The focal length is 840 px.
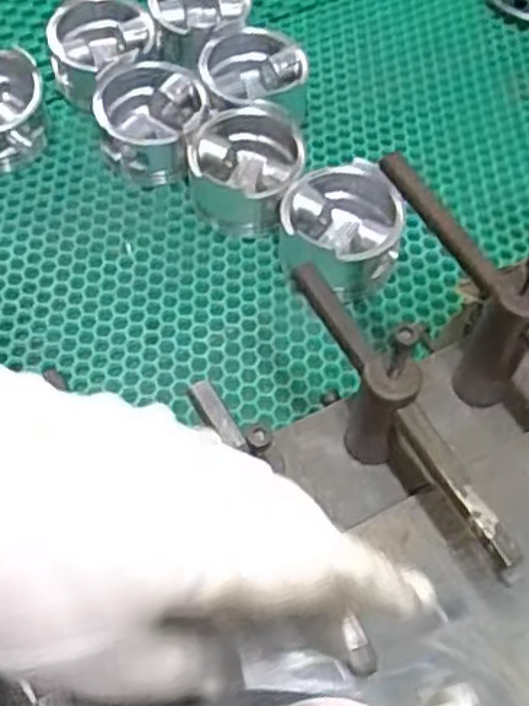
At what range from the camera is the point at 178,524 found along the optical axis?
0.759ft

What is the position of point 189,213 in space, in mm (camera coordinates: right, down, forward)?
(-54, -100, 596)

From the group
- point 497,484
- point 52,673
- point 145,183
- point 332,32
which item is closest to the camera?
point 52,673

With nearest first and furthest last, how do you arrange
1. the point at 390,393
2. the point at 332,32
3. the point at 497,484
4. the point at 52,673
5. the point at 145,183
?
1. the point at 52,673
2. the point at 390,393
3. the point at 497,484
4. the point at 145,183
5. the point at 332,32

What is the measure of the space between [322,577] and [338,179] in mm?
384

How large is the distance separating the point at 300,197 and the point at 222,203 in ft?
0.229

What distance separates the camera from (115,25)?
646 mm

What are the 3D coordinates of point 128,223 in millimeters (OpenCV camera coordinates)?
(-97, -92, 589)

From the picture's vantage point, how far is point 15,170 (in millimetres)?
607

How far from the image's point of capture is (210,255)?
0.579 m

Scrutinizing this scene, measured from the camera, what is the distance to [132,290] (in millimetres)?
560

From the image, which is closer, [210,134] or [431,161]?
[210,134]

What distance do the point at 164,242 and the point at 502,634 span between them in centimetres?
35.4

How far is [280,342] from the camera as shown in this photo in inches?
21.31

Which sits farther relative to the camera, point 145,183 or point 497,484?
point 145,183

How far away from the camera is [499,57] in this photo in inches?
27.89

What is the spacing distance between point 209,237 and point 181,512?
37.3 cm

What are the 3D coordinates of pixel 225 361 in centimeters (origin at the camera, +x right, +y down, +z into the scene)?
(-2.5, 0.5, 53.1)

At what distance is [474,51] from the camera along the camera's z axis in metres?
0.710

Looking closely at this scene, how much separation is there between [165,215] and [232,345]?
0.394 ft

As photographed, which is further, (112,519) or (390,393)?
(390,393)

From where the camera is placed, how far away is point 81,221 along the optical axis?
1.923ft

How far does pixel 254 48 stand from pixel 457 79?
176mm
